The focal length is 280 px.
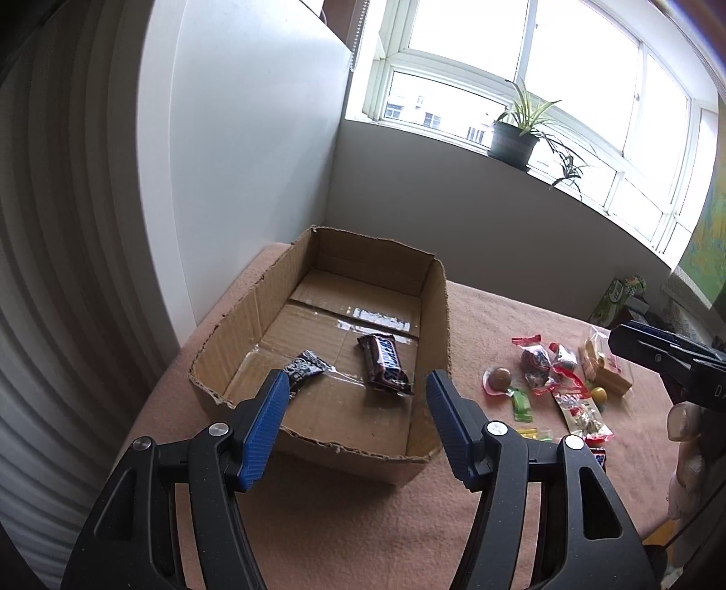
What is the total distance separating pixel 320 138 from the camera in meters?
0.522

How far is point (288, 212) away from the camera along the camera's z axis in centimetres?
47.6

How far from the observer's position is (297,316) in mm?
288

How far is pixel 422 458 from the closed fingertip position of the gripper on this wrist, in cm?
6.3

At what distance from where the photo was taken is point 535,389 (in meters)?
0.252

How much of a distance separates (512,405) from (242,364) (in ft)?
0.871

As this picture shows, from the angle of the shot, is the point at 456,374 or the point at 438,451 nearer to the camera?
the point at 438,451

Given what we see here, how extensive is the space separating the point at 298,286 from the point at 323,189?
45.5cm

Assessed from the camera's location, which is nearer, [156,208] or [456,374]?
[156,208]

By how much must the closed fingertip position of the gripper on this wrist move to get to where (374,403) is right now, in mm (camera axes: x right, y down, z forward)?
(14, 49, 88)

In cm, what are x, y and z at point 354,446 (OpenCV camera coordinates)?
(-0.3, 10.7, 18.7)

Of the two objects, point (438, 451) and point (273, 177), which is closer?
point (438, 451)

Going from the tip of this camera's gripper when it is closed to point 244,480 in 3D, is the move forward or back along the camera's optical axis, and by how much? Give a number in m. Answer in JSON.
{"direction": "back", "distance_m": 0.071}

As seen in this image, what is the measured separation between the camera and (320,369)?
0.226 metres

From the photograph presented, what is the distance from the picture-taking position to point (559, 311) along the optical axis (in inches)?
33.59

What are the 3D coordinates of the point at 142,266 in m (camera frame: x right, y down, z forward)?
(-0.168, -0.028, 0.170)

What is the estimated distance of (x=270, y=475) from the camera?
160 millimetres

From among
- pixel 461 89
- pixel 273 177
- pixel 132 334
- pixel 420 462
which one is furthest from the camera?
pixel 461 89

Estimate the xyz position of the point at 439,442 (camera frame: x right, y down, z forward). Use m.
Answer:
(0.048, 0.083, 0.145)

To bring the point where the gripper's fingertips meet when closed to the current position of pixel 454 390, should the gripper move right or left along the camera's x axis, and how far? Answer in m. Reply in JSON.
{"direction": "right", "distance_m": 0.037}

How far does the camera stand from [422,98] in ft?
3.691

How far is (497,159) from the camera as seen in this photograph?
62.2cm

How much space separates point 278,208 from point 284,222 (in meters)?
0.052

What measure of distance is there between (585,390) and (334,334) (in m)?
0.337

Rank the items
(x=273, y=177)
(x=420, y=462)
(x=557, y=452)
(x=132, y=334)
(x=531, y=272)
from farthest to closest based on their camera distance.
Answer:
1. (x=531, y=272)
2. (x=273, y=177)
3. (x=132, y=334)
4. (x=420, y=462)
5. (x=557, y=452)

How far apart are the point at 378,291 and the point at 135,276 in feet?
0.895

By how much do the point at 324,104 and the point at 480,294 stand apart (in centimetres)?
47.6
